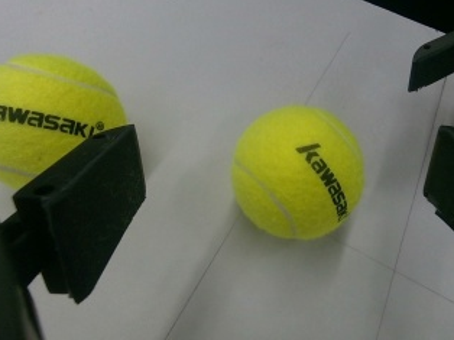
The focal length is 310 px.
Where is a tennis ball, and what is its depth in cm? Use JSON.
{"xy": [297, 165], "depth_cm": 13.0}
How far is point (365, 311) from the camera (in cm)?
16.4
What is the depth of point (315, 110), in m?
0.148
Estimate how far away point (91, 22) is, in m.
0.243
